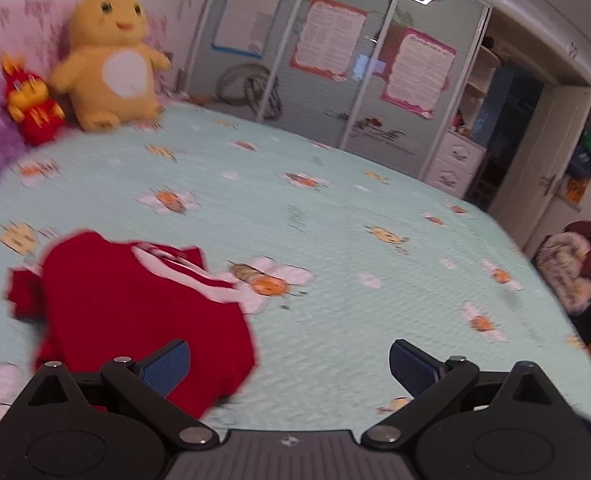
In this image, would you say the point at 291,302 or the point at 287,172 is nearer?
the point at 291,302

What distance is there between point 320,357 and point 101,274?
0.319 m

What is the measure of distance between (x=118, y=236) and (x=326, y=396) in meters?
0.449

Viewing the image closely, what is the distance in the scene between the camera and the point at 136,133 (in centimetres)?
102.0

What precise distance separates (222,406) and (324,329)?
216 mm

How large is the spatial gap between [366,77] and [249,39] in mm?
934

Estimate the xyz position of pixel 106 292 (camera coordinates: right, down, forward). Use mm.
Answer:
(-211, 55, 308)

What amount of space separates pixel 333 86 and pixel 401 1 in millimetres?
913

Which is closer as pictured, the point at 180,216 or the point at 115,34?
the point at 180,216

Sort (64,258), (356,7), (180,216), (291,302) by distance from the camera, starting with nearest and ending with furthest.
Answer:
1. (64,258)
2. (291,302)
3. (180,216)
4. (356,7)

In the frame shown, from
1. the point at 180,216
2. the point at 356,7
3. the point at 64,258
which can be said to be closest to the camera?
the point at 64,258

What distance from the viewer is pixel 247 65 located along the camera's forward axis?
219.8cm

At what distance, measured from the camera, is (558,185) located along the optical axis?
2039mm

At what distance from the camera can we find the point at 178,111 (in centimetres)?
142.7

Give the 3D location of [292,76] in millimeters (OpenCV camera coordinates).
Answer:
(-18, -1258, 2219)

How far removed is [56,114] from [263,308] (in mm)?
929

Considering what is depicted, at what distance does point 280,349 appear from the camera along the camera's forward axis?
43.0 cm

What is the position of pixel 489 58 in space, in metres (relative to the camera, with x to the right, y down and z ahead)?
(1.617, -1.559, 1.985)

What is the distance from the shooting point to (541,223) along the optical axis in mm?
2210

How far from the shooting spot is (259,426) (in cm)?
31.9

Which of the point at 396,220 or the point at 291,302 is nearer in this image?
the point at 291,302

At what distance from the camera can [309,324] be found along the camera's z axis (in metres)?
0.490

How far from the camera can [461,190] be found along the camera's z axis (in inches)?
94.03
